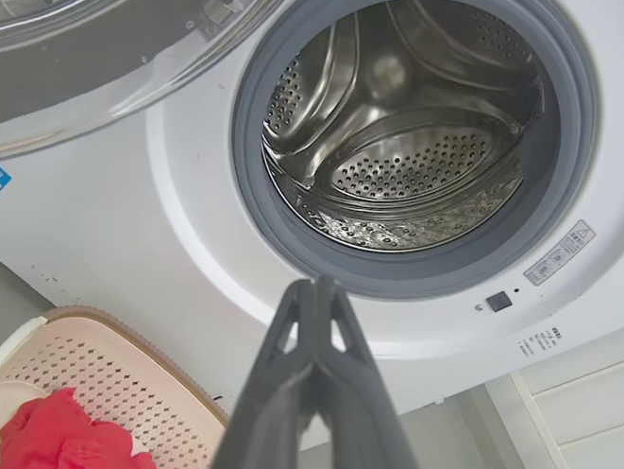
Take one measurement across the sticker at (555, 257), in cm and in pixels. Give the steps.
Physical span ≈ 8.2 cm
Opposite edges: (530, 281), (589, 226)
Apparent span = sqrt((589 - 530)^2 + (281 - 226)^2) = 81 px
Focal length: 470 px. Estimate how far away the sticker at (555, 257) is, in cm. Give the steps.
Depth = focal length * physical span / apparent span = 470 * 8.2 / 81 = 47.6 cm
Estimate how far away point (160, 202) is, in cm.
49.0
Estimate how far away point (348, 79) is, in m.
0.78
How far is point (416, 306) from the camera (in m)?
0.56
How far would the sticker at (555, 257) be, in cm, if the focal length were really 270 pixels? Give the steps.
Depth = focal length * physical span / apparent span = 270 * 8.2 / 81 = 27.3 cm
